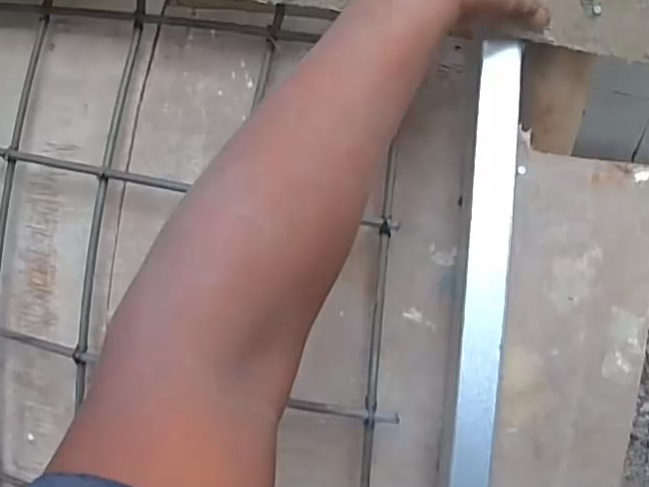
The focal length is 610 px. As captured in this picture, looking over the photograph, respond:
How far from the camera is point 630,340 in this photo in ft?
1.633

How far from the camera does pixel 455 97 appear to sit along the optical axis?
516 mm

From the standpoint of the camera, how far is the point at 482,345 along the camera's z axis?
0.439m

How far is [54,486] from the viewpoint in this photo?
18.9 cm

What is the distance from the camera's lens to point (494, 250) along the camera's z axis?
44.2cm

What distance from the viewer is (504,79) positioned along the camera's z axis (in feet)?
1.472

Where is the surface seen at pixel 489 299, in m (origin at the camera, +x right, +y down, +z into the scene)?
(0.120, 0.042, 0.439)

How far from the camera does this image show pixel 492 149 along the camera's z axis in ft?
1.460

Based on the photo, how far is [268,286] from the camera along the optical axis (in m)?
0.241

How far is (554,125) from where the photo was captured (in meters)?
0.522
